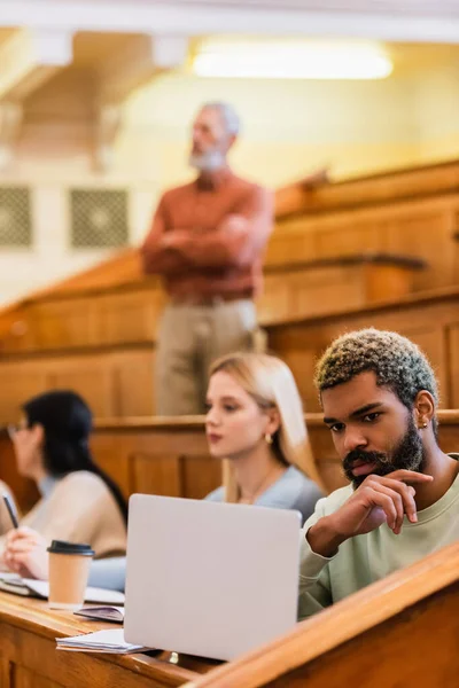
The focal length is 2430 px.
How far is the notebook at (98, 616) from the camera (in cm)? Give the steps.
Endpoints: (74, 612), (123, 618)
True size ~ 8.6 cm
Size in pixels = sqrt((123 - 74)**2 + (618 - 612)**2) = 49 px
Depth = focal length * true size / size in pixels = 2430 * 8.6 / 49 = 426.5 cm
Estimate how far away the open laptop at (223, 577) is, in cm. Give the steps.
Endpoints: (125, 577), (299, 577)
True size ~ 26.9 cm
Size in pixels = 299 - 125 = 174 px
Depth = focal length * true size / size in pixels = 2430 * 26.9 / 174 = 375.7 cm
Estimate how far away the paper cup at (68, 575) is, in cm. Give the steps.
Endpoints: (71, 542), (71, 610)
True size ~ 12.1 cm
Size in pixels = 610 - 542 = 68 px
Depth = focal length * true size / size in pixels = 2430 * 12.1 / 68 = 432.4 cm
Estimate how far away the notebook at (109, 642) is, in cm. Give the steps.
Endpoints: (57, 649), (151, 649)
True size ~ 15.2 cm
Size in pixels = 151 - 57 = 94 px
Depth = focal length * true size / size in pixels = 2430 * 15.2 / 94 = 392.9 cm
